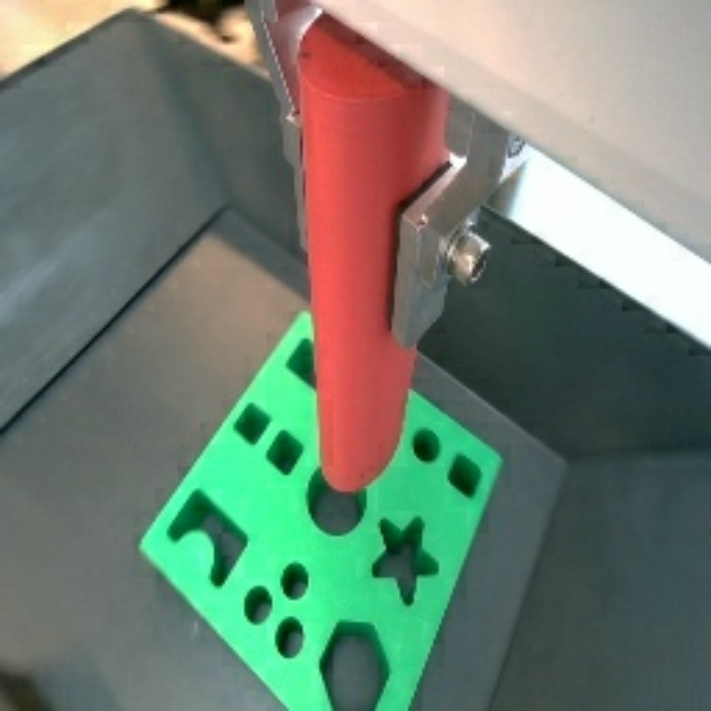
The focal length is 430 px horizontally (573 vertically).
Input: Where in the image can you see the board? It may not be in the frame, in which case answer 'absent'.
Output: (240, 473)
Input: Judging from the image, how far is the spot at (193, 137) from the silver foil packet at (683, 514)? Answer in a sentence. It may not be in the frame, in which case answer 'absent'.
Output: absent
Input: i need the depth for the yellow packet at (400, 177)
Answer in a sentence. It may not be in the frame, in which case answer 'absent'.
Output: absent
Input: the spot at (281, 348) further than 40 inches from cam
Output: no
